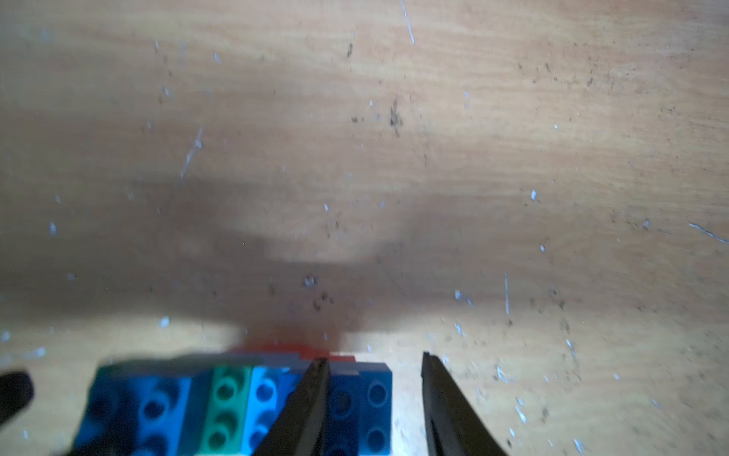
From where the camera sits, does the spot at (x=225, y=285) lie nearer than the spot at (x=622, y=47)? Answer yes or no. yes
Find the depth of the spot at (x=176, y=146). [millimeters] 200
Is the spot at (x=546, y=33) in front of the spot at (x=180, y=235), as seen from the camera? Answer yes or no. no
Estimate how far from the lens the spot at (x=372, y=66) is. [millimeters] 233
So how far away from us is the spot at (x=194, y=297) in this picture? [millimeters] 180
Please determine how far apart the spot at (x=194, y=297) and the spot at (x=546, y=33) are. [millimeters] 397
